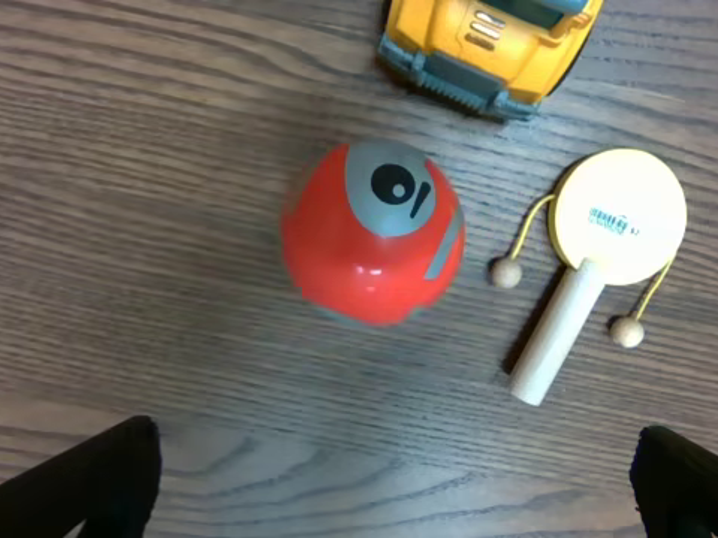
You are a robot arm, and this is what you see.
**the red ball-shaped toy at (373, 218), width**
~5.0 centimeters

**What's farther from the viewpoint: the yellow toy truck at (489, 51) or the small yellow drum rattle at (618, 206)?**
the small yellow drum rattle

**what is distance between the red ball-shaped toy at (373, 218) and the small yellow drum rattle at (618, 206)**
~10.1 centimeters

